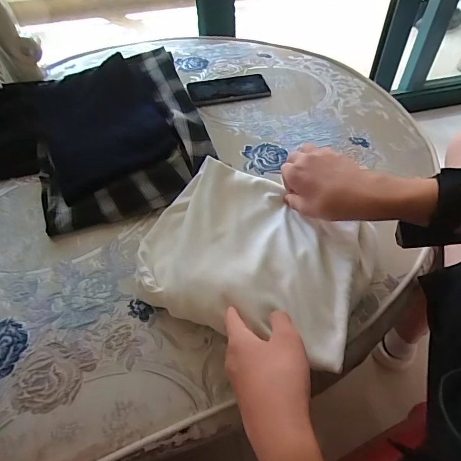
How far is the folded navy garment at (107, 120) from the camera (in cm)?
56.6
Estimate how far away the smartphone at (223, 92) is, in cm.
69.1
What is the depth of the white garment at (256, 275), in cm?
43.2
